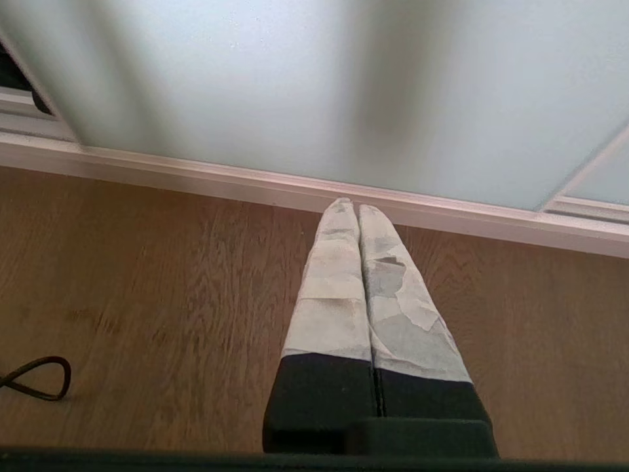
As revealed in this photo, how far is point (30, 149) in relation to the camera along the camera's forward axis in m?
0.739

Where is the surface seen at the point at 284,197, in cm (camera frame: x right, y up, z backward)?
(-5.5, 7.0, -76.8)

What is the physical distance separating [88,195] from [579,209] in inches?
34.12

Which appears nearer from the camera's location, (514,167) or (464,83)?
(464,83)

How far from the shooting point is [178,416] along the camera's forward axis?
629mm

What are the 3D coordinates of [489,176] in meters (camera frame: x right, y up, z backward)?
(0.271, 0.092, -0.645)

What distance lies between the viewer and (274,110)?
583mm

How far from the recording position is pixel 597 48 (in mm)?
436

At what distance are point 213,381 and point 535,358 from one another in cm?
53.7

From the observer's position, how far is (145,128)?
2.150 feet

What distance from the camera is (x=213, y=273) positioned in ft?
2.386

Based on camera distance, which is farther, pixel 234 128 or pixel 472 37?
pixel 234 128

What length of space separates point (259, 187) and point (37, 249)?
40.0 cm

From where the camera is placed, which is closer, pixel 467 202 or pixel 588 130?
pixel 588 130

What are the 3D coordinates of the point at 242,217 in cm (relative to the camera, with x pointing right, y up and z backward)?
(-13.3, 3.5, -77.5)

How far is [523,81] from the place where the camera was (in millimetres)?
485

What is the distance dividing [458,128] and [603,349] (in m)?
0.488

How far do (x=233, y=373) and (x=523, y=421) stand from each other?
46.9 cm

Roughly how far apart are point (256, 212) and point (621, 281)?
2.282 feet

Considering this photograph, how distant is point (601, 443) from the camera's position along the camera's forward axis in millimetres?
659

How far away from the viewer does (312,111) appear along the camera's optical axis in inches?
22.64
